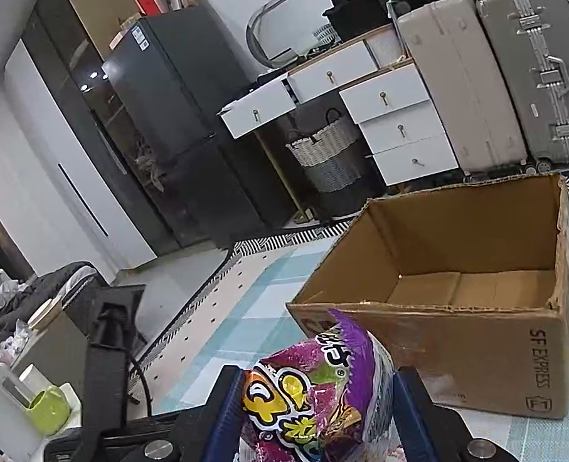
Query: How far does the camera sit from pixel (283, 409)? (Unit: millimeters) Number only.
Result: 99
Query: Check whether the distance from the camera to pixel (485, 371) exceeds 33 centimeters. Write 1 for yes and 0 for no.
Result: 0
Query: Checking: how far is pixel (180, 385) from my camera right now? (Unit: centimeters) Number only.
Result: 50.3
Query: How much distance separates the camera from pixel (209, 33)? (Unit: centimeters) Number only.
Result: 221.6
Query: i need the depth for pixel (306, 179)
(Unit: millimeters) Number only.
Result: 2256
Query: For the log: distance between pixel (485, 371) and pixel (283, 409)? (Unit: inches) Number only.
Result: 6.9
